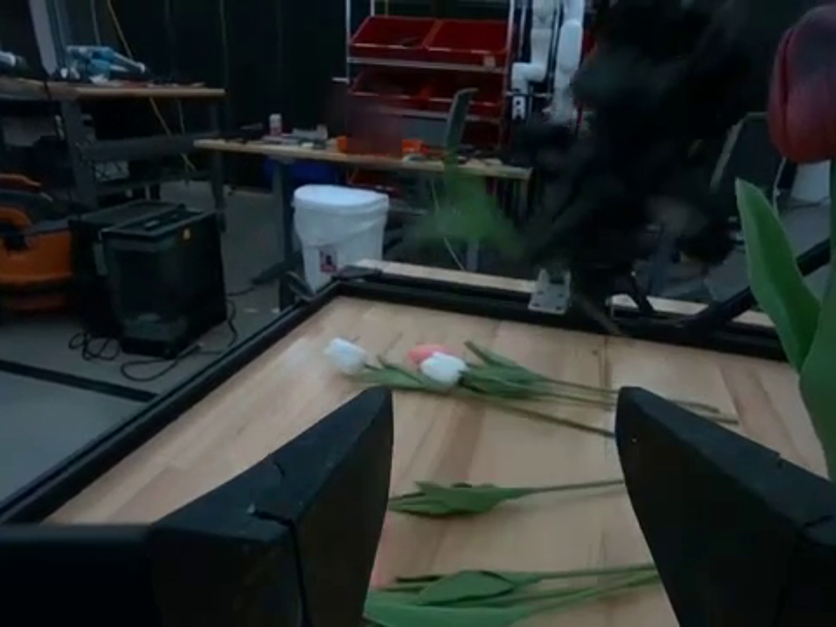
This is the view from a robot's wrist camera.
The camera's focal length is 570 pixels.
Tell me the sideways offset of the broad leaf at (831, 368) relative to the end effector. I need it in centimetres. A rough figure will do. Spell it out.
Answer:
right: eleven centimetres
